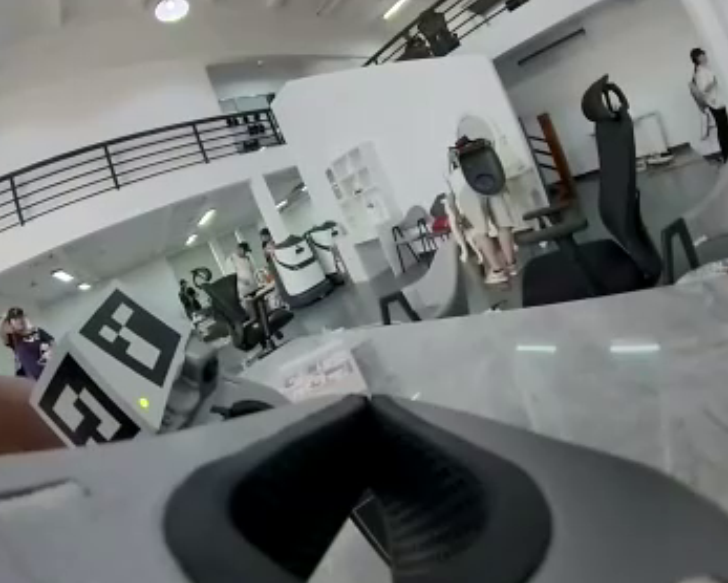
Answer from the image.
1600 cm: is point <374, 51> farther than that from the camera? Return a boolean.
False

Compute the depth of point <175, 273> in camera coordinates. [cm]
The depth is 674 cm.

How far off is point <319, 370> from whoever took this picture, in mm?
Close to 656 mm.

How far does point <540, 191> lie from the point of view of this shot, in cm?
Point <540, 191> sits about 297 cm away.

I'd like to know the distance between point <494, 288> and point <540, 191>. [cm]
The distance is about 132 cm.

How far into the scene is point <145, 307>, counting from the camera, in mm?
Roughly 185 mm from the viewpoint.

